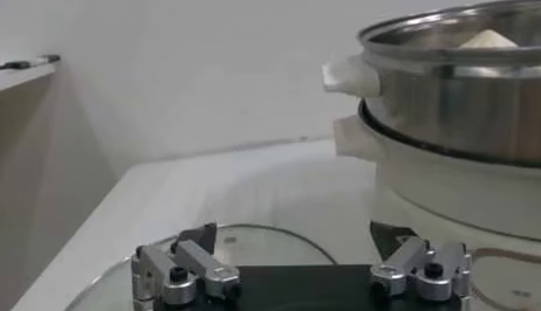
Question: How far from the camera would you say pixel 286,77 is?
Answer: 26.8 inches, roughly.

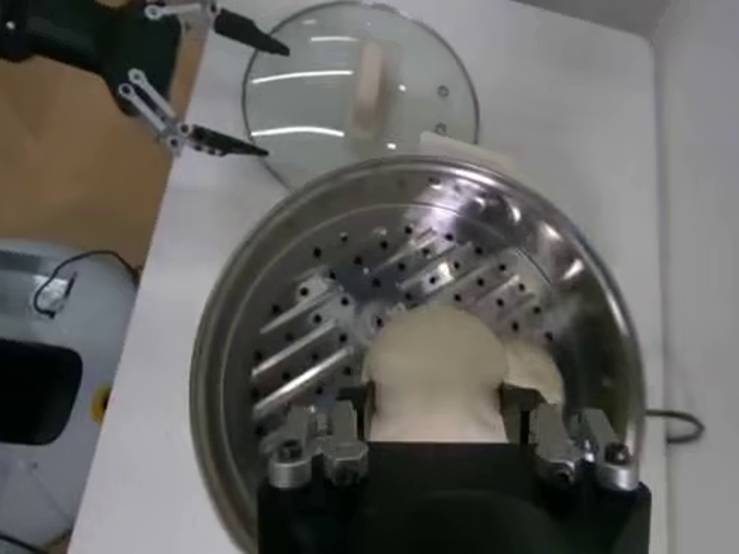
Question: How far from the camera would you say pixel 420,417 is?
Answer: 8.1 inches, roughly.

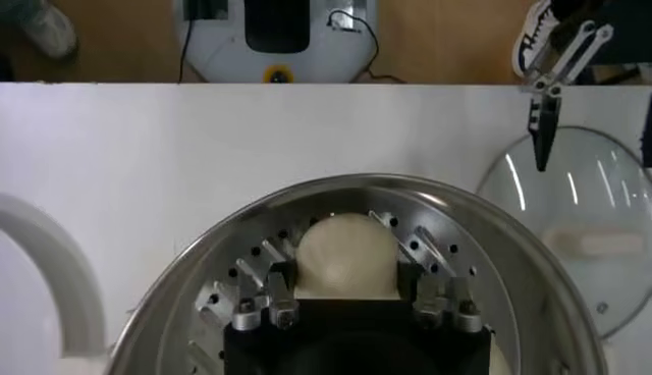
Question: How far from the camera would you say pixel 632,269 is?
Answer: 17.7 inches, roughly.

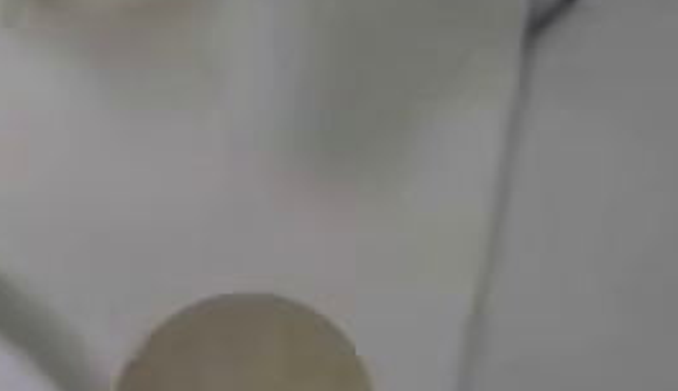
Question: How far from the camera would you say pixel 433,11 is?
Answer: 23.4 inches, roughly.

